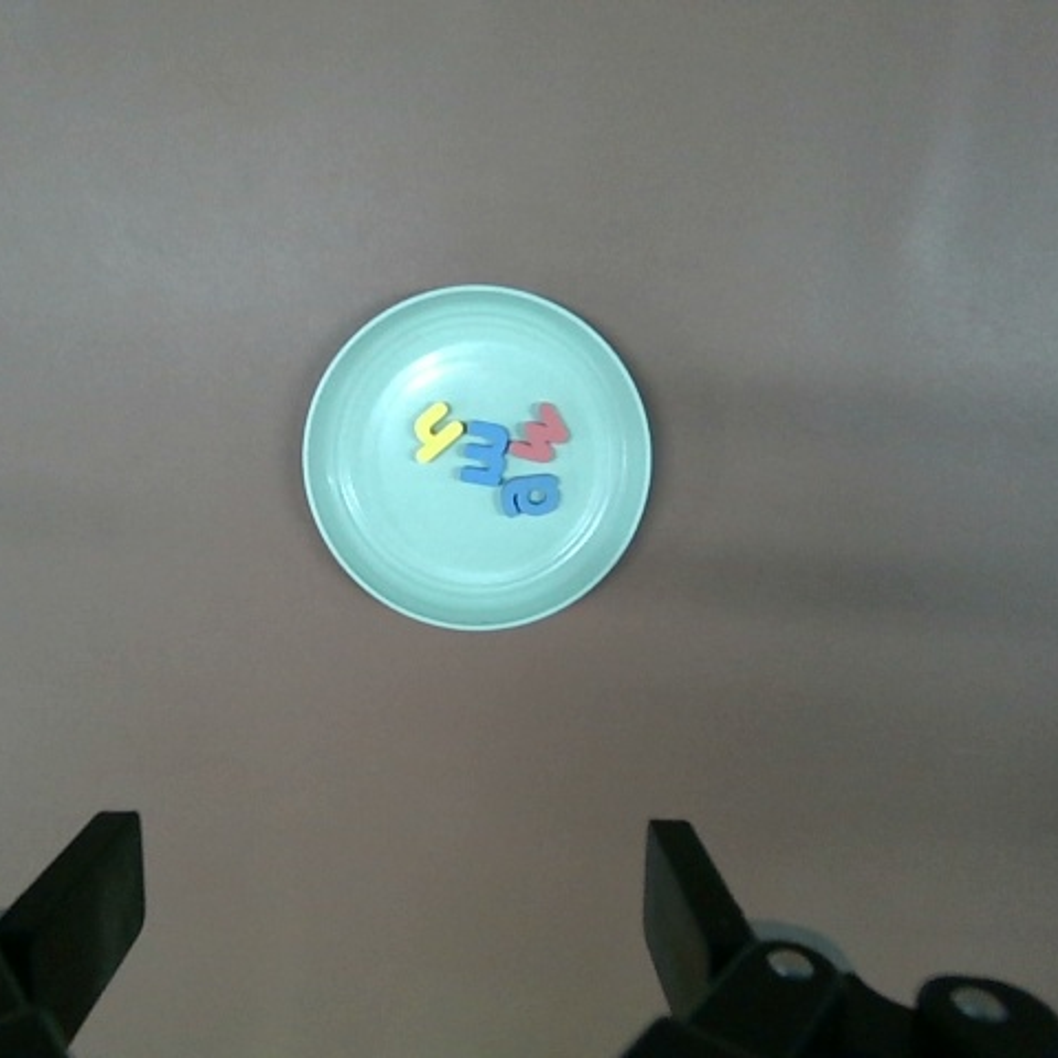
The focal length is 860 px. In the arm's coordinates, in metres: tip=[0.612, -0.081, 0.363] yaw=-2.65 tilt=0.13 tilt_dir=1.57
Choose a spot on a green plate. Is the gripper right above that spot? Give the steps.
Green plate: at (444, 554)
Where the gripper would land: (470, 517)
Offset right in the image ≈ -0.016 m
Offset up in the image ≈ -0.024 m
Image right, in the arm's axes = (cos(yaw), sin(yaw)) = (cos(-2.65), sin(-2.65)) = (-0.882, -0.472)
Image up, in the arm's axes = (-sin(yaw), cos(yaw)) = (0.472, -0.882)
Move = offset right · image right + offset up · image up = -0.016 · (-0.882, -0.472) + (-0.024) · (0.472, -0.882) = (0.003, 0.029) m
Goal = tip + move = (0.612, -0.081) + (0.003, 0.029) = (0.615, -0.052) m
Length of the move = √(0.003² + 0.029²) = 0.029 m
Lined up (within 0.02 m)? 0.029 ≥ 0.02, so no
